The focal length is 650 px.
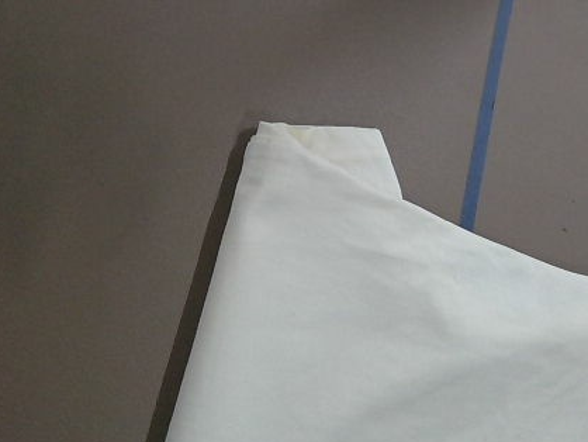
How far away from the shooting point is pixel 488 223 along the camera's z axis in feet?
1.187

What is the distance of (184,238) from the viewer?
283 mm

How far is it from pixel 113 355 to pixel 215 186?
82 mm

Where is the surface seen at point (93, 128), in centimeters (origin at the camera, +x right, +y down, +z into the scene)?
(-8.2, -3.8, 27.3)

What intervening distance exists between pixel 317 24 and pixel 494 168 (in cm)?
13.1

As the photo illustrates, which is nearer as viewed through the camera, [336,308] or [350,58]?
[336,308]

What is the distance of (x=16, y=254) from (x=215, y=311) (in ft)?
0.266

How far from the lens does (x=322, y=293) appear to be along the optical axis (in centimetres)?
30.7

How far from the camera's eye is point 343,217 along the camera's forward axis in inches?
12.57

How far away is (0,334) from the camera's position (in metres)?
0.248

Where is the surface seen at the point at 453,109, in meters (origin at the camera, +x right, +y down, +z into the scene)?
(0.090, -0.063, 0.363)

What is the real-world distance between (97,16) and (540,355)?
28.6 cm

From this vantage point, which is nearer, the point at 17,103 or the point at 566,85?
the point at 17,103

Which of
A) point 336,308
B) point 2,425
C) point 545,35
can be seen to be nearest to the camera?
point 2,425

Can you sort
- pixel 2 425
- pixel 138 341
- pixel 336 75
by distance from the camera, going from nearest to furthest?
1. pixel 2 425
2. pixel 138 341
3. pixel 336 75

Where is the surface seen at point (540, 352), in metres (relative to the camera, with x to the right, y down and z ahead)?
(0.138, 0.073, 0.363)

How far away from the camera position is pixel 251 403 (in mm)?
282

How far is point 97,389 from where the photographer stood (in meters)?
0.259

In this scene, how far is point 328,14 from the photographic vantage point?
33.4 cm

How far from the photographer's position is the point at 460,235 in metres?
0.351

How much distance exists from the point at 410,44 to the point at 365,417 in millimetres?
197

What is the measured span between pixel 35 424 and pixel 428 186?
0.213 meters

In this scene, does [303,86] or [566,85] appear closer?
[303,86]
